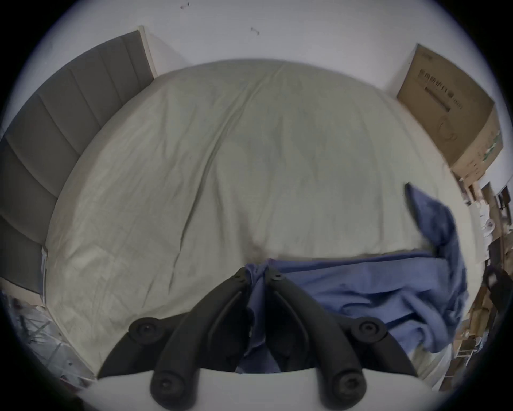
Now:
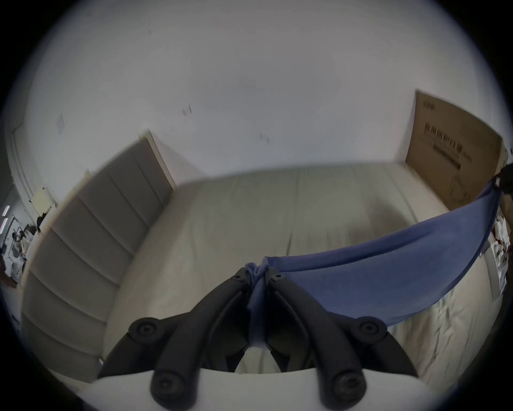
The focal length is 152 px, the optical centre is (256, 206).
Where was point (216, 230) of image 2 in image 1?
[190, 81]
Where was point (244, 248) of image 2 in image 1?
[215, 85]
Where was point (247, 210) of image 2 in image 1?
[226, 71]
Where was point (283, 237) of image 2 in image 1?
[258, 80]
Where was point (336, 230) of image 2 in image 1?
[315, 87]
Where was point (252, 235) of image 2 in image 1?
[226, 80]
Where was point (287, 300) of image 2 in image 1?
on the gripper
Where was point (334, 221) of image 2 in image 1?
[314, 83]
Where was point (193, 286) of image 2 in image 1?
[152, 113]
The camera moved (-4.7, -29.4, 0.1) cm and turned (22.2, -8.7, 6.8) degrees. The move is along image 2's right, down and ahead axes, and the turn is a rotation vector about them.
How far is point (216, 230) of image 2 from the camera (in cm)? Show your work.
Match in image 1: (190, 81)
Lens distortion: too large to triangulate
Depth ≈ 50.7 cm
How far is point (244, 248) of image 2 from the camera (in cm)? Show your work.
Match in image 1: (215, 85)
Lens distortion: too large to triangulate
Depth ≈ 43.4 cm
